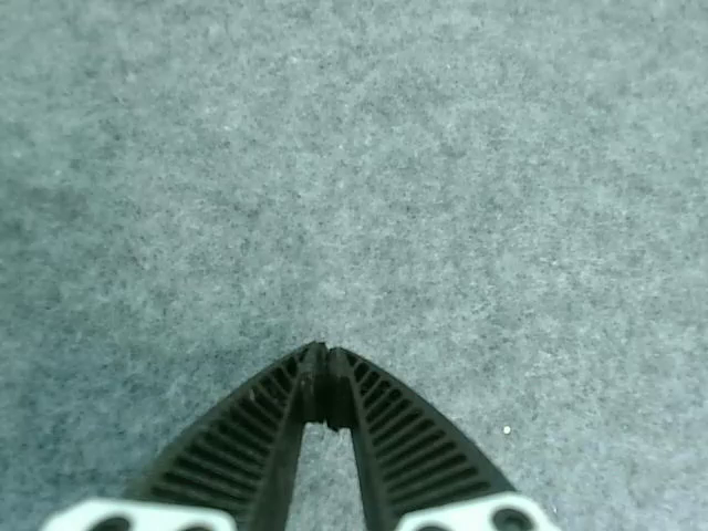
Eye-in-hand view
<question>If I'm looking through this camera, how far away is point 632,156 in inches?</question>
<answer>7 inches.</answer>
<question>How far does point 477,360 lie from the point of view of this shot in inches?</question>
<answer>6 inches.</answer>
<question>Can you tell how far point 580,22 is from the camera in inches?</question>
<answer>8 inches.</answer>
<question>Give the depth of point 204,198 relative to the camera. (Unit: inches)</question>
<answer>6 inches.</answer>
<question>How far back from the lens is point 66,90 in inches?</question>
<answer>6 inches.</answer>
<question>Camera distance of point 315,105 in inches?</question>
<answer>7 inches.</answer>
<question>What depth would a depth sensor at the camera report for point 591,410 in inches?</question>
<answer>6 inches.</answer>
<question>Give the 3D distance separating point 315,105 and point 580,22. (Unit: inches)</question>
<answer>4 inches.</answer>
